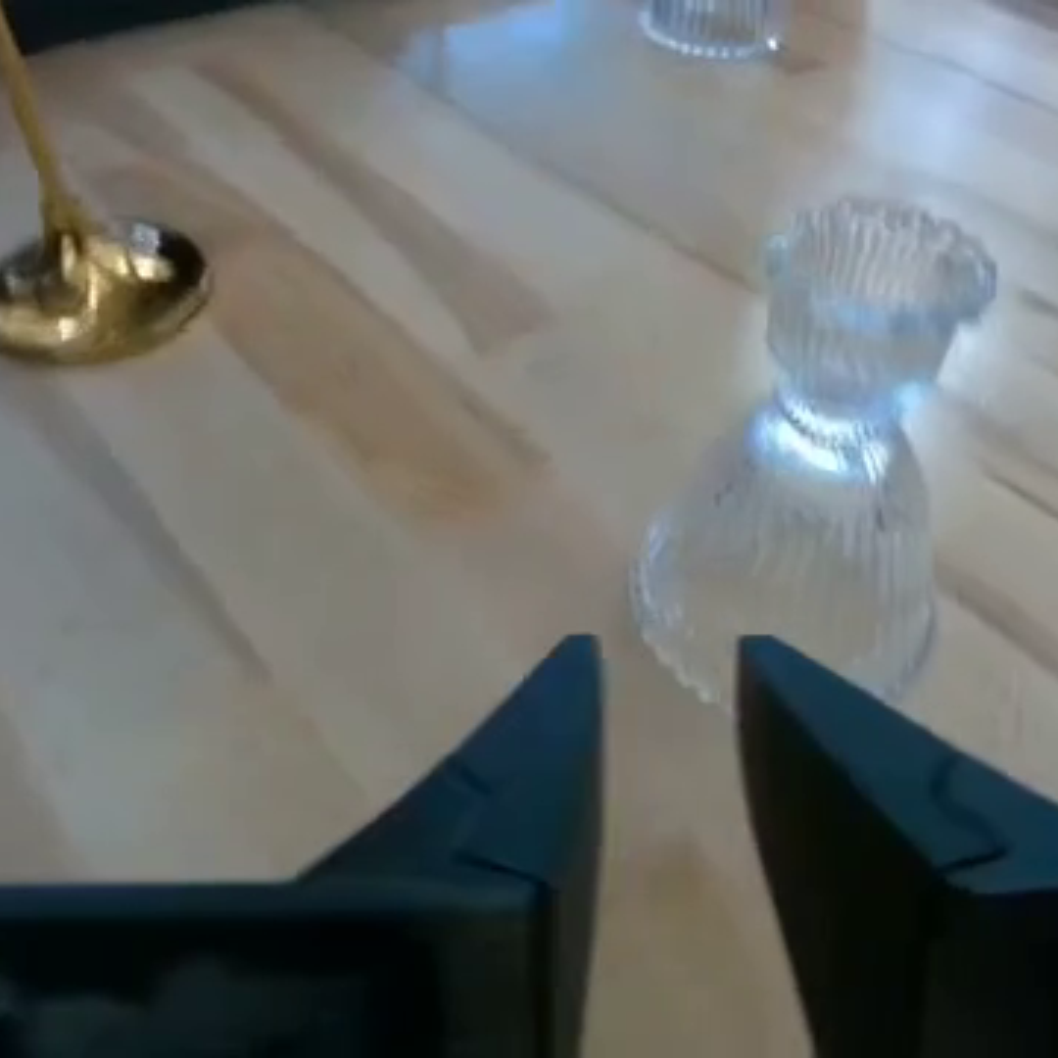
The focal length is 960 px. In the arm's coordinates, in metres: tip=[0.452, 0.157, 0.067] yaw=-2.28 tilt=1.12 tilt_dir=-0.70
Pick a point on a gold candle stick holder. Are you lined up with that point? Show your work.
Gold candle stick holder: at (95, 292)
Spot straight below the gripper: (664, 938)
Gap right in the picture: about -0.152 m
Gap up in the picture: about 0.168 m
Picture right, in the arm's axes = (cos(yaw), sin(yaw)) = (cos(-2.28), sin(-2.28)) = (-0.651, -0.759)
Picture up, in the arm's axes = (-sin(yaw), cos(yaw)) = (0.759, -0.651)
Move = gap right * picture right + gap up * picture up = -0.152 * (-0.651, -0.759) + 0.168 * (0.759, -0.651) = (0.226, 0.006) m
Target = tip + move = (0.452, 0.157) + (0.226, 0.006) = (0.678, 0.163) m
Length of the move = sqrt(0.226^2 + 0.006^2) = 0.226 m
Lined up (within 0.02 m)? 0.226 >= 0.02, so no
